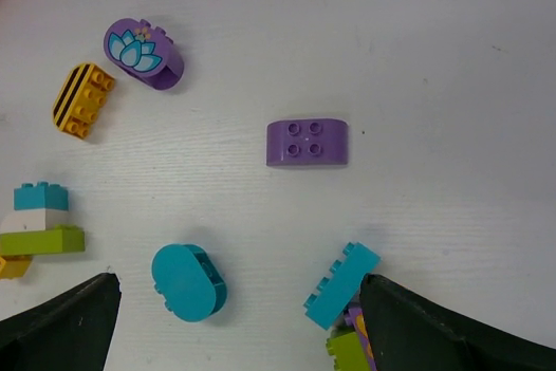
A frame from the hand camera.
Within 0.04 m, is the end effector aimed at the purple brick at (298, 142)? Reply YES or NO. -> NO
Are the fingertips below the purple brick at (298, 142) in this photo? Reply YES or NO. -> YES
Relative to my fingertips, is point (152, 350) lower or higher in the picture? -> lower
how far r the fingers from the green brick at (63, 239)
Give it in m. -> 0.243 m
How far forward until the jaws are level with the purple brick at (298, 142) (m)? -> 0.169 m
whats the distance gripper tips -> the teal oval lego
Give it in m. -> 0.170 m
